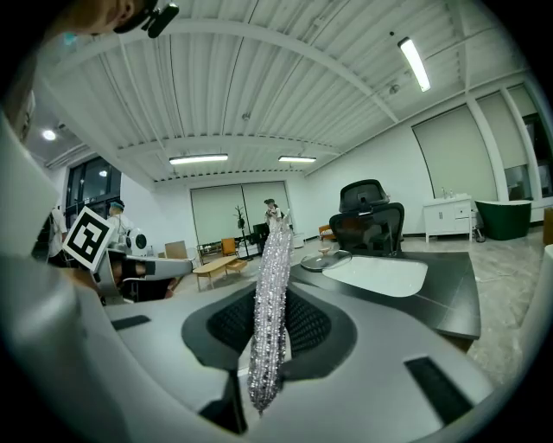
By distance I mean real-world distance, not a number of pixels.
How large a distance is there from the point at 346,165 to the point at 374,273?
417.0cm

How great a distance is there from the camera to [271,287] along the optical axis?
0.283 feet

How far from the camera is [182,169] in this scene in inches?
121.27

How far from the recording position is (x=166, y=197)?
3351mm

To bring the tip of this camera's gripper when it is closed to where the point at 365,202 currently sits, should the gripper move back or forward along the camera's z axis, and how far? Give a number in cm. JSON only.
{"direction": "forward", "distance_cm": 61.1}

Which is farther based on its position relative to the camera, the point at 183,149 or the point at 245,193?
the point at 245,193

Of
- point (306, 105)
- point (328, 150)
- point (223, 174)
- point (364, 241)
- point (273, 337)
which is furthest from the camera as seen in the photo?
point (223, 174)

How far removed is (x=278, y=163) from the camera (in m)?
4.21

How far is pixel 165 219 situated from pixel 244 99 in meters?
3.82

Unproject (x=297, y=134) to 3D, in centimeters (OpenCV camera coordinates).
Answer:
(53.7, -198.4, 274.8)

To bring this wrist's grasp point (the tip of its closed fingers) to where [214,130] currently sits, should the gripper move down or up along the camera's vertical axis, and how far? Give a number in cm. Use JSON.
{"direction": "up", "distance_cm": 171.9}

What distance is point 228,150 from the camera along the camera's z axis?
2.85 m

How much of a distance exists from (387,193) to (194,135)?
4546mm

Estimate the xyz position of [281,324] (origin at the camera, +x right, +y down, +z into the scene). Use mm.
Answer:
(5, 75, 78)

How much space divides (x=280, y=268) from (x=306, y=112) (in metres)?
2.88

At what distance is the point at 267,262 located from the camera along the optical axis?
0.310 feet

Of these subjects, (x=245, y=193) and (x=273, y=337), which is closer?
(x=273, y=337)

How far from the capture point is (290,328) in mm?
81

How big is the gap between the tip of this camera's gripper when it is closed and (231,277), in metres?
2.97

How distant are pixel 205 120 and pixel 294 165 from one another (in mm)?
3482

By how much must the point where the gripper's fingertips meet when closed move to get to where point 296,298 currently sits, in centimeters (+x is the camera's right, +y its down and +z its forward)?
(2.1, 0.0, -2.9)

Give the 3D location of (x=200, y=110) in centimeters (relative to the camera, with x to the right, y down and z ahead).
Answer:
(-115.1, -166.6, 149.6)

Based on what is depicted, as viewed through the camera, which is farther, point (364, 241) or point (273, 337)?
point (364, 241)

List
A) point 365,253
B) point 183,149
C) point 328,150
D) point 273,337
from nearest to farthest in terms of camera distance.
point 273,337, point 365,253, point 183,149, point 328,150

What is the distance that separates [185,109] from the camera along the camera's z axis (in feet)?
4.52

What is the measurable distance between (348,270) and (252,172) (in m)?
4.60

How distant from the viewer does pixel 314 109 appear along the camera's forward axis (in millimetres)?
1954
